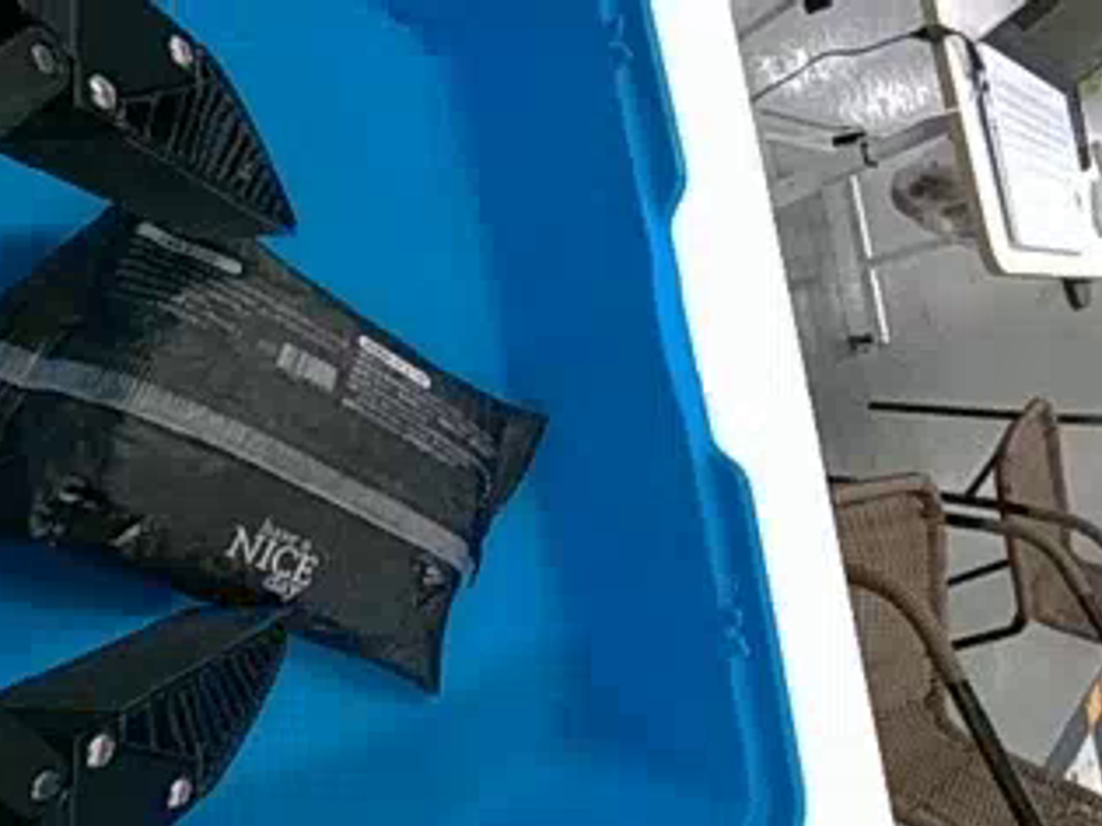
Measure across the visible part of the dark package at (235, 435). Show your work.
Real size ≈ 7.8 cm
Edge pixels: (186, 588), (288, 271)
Size in the image = √((288 - 186)² + (588 - 271)²) = 333 px
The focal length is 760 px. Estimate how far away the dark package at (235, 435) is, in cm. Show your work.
Distance from the camera = focal length · real size / size in the image = 760 · 7.8 / 333 = 17.8 cm
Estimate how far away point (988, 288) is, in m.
2.85
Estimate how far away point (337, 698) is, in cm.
21.1
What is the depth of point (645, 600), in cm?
23.8
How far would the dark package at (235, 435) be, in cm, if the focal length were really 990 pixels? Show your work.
Distance from the camera = focal length · real size / size in the image = 990 · 7.8 / 333 = 23.2 cm
